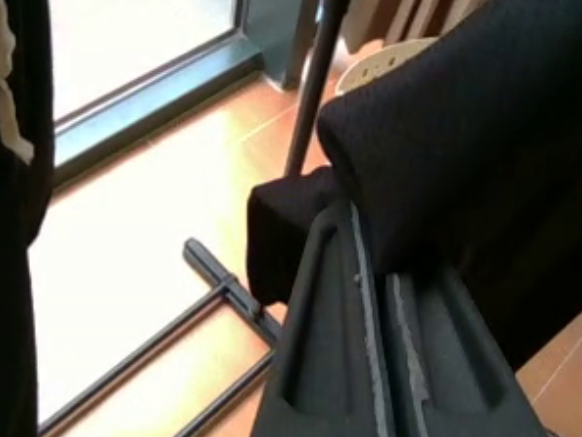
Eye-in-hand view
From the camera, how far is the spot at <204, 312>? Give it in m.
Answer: The camera is 1.21 m from the spot at <204, 312>.
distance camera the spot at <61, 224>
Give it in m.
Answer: 1.26 m, roughly.
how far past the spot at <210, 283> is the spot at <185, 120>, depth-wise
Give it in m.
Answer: The gap is 0.21 m.
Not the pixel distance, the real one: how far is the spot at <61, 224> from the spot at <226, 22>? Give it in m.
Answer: About 0.62 m apart.
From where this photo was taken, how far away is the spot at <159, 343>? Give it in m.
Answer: The spot at <159, 343> sits about 1.16 m away.
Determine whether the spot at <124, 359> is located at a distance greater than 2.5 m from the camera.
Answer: no
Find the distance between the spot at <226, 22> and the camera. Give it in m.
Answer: About 1.53 m.
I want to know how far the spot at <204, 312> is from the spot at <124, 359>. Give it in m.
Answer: Straight line: 0.17 m.
